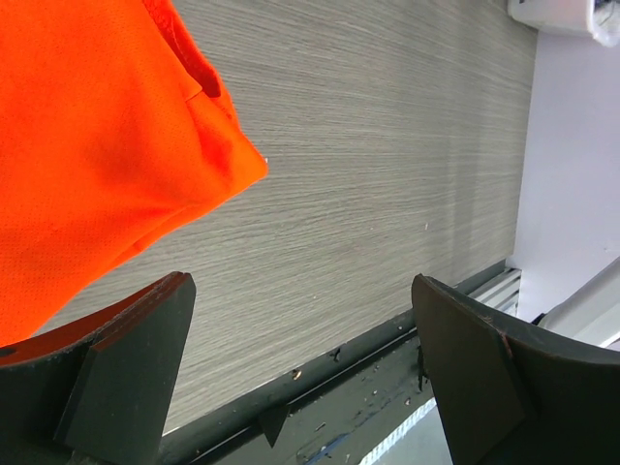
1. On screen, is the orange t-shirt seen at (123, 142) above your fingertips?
yep
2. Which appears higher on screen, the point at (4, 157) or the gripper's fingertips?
the point at (4, 157)
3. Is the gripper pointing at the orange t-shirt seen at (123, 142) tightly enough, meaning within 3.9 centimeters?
nope
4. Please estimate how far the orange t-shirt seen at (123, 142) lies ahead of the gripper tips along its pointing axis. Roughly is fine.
roughly 0.05 meters
